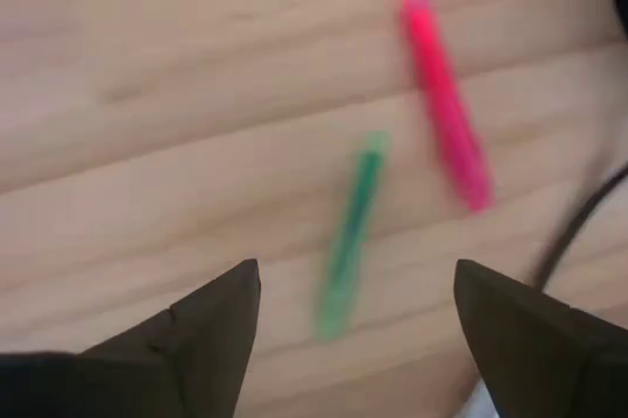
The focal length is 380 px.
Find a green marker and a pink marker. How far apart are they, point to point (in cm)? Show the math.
Green marker: at (351, 238), depth ≈ 15.7 cm
Pink marker: at (446, 106), depth ≈ 15.0 cm
Gap across the image ≈ 6.5 cm
Depth gap = 15.7 − 15.0 = 0.7 cm
Straight-line distance = √(gap across the image² + depth gap²) = √(6.5² + 0.7²) = 6.5 cm
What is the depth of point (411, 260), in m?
0.163
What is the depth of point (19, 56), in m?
0.142
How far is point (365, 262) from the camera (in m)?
0.162
